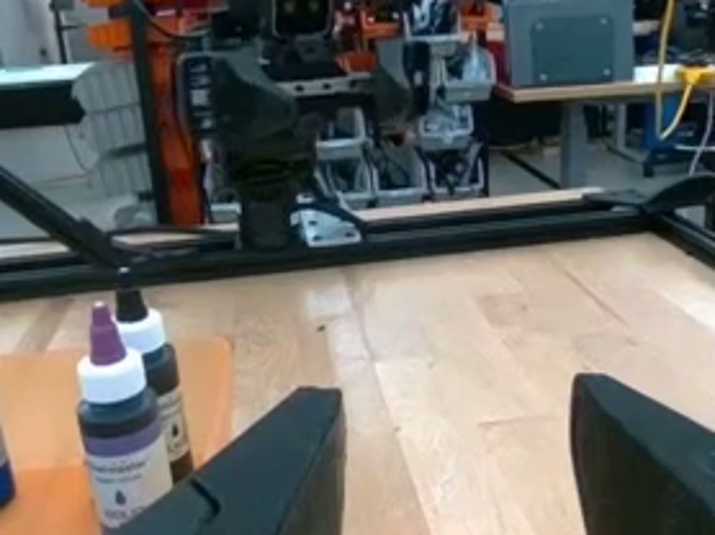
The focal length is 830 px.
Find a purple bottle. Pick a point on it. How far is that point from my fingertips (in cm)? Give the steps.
Where the fingertips would meet: pixel (462, 406), depth ≈ 10.9 cm
Purple bottle: pixel (122, 425), depth ≈ 36.0 cm
Ahead = object depth - fingertip depth = 36.0 - 10.9 = 25.1 cm
Right of the fingertips ≈ -12.4 cm
Down from the fingertips ≈ 5.2 cm
Distance = sqrt(ahead^2 + right^2 + down^2) = sqrt(25.1^2 + (-12.4)^2 + 5.2^2) = 28.5 cm
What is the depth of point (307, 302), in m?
0.671
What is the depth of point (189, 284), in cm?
73.0
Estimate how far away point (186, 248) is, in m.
0.789
